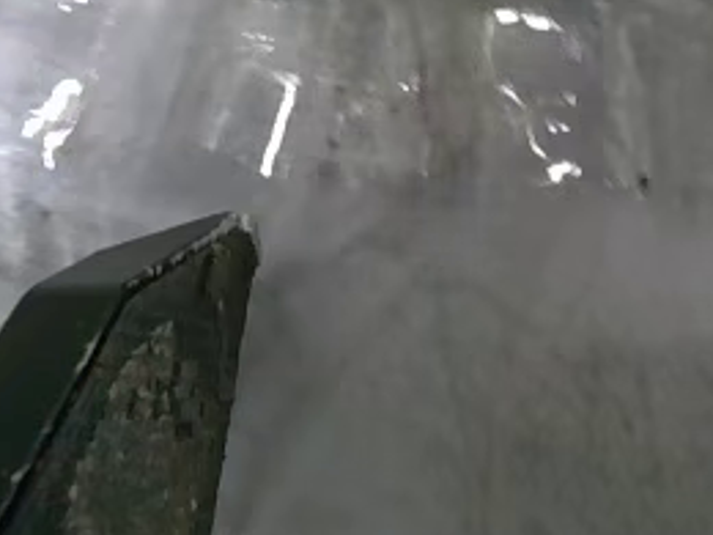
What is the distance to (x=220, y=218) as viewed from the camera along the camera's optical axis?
0.10 metres

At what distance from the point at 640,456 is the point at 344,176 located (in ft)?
0.14

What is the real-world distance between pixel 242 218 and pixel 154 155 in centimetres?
1.4

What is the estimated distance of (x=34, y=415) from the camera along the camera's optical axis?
0.07 meters

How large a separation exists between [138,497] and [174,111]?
0.05 m

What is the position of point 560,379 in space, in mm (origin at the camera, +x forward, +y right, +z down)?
(96, 18, 10)

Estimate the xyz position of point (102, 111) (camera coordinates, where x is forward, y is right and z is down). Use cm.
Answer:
(11.7, -2.6, -1.7)

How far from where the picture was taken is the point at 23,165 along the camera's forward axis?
4.37 inches

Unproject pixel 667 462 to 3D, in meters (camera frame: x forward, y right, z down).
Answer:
(0.091, 0.026, 0.016)

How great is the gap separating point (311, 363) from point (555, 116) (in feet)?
0.13

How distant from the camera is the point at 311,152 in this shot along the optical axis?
0.12 metres

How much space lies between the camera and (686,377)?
95 millimetres

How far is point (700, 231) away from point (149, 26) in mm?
66

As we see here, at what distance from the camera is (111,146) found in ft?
0.38

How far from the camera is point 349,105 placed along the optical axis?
119 millimetres

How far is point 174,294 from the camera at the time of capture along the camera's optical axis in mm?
85

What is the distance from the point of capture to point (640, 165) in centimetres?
11.1
